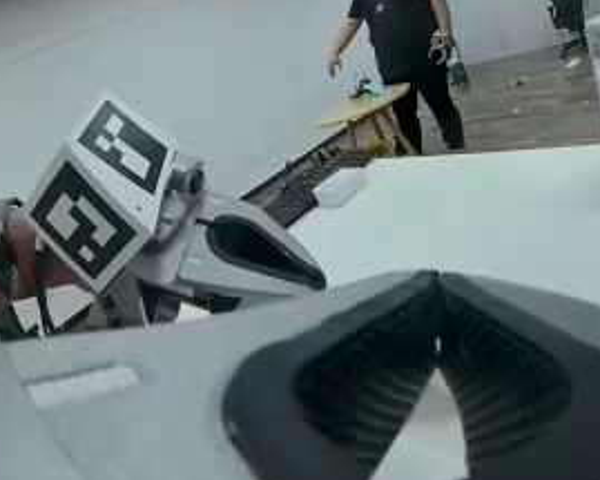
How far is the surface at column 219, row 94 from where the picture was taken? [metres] 3.44 m
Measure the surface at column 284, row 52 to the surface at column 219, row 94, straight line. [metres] 0.92 m
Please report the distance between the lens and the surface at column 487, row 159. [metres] 0.50 m
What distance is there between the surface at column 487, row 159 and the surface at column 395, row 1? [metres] 1.60 m
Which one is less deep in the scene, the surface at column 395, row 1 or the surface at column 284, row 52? the surface at column 395, row 1
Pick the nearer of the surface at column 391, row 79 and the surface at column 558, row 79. the surface at column 391, row 79
